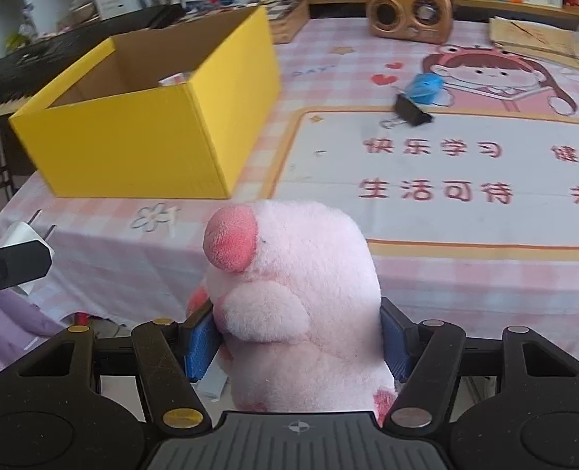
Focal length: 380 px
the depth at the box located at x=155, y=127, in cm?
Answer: 29.5cm.
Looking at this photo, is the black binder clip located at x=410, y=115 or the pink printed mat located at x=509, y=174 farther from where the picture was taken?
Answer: The black binder clip.
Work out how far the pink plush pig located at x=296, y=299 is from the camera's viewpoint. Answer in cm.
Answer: 11.0cm.
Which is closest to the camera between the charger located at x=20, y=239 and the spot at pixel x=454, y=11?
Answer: The charger located at x=20, y=239.
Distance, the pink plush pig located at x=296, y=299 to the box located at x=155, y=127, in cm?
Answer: 24.0cm.
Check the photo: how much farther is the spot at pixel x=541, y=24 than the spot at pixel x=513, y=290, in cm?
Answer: 30.1cm.
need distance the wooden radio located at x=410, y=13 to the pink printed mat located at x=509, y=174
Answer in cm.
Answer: 34.0cm.
